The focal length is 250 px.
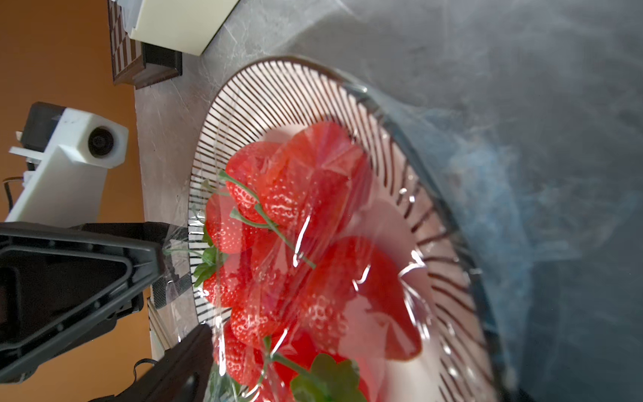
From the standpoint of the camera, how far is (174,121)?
0.344 metres

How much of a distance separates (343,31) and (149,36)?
0.636 ft

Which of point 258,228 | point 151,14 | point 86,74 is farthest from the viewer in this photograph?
point 86,74

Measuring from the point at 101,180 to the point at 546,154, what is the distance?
0.259 m

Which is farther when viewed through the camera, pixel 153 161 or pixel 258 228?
pixel 153 161

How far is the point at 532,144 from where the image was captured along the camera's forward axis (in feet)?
0.243

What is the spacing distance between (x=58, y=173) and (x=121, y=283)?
0.328ft

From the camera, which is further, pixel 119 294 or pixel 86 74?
pixel 86 74

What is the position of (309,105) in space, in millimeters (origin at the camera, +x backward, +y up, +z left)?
(-103, 37, 5)

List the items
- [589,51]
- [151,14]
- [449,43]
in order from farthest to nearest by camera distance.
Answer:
1. [151,14]
2. [449,43]
3. [589,51]

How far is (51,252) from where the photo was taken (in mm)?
121

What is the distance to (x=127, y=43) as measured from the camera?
34.5cm

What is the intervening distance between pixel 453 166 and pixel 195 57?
0.937 feet

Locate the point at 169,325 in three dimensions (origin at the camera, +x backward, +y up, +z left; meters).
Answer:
(-0.476, -0.216, 0.282)

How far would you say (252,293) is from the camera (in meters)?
0.110

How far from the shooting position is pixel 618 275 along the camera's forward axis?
64 mm

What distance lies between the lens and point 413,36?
97 mm

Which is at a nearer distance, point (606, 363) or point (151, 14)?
point (606, 363)

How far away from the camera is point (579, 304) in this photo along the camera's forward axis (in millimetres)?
70

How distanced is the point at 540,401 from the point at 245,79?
0.161 m

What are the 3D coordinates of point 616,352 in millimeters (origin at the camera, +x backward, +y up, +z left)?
(-66, -37, -77)

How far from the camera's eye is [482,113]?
0.082 metres

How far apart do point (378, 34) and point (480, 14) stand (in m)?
0.039
